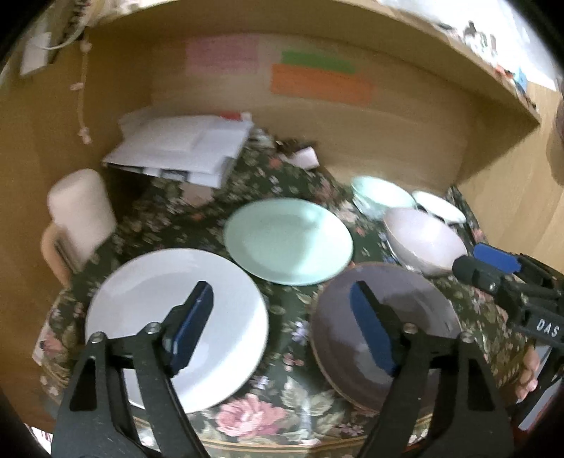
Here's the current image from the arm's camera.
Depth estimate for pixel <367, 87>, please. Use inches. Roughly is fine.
13 inches
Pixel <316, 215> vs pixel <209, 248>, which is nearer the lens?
pixel <209, 248>
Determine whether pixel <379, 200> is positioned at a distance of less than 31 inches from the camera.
yep
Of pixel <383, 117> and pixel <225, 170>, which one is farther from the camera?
pixel <383, 117>
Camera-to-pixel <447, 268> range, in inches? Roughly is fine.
8 inches
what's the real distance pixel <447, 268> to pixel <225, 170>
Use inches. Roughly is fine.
12 inches
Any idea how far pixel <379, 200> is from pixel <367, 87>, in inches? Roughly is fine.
10 inches
